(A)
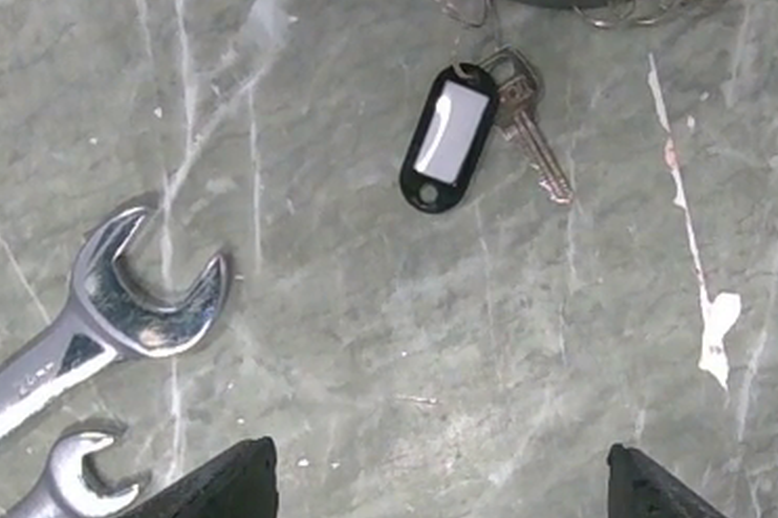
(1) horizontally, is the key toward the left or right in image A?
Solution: right
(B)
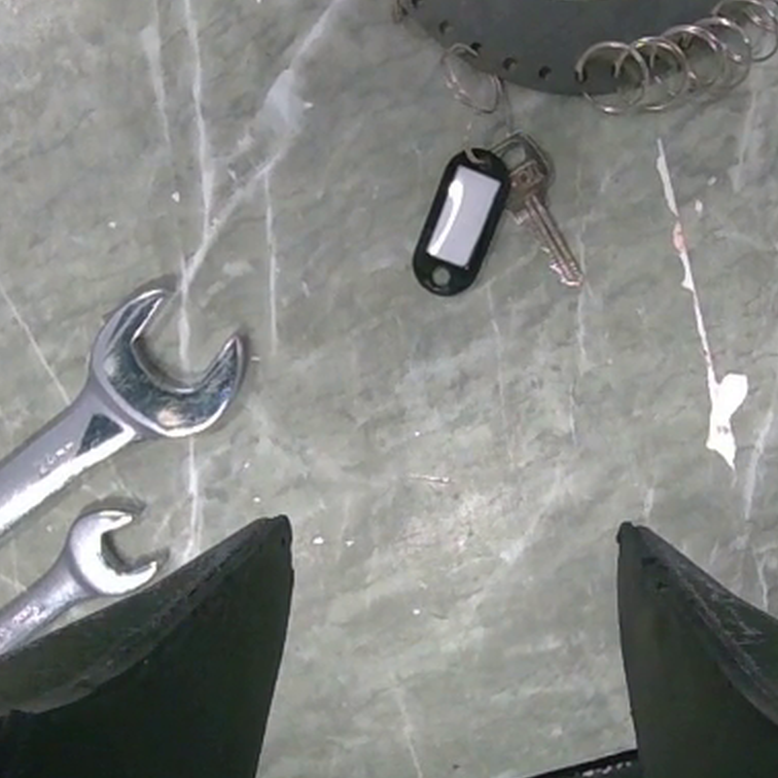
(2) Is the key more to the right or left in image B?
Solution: right
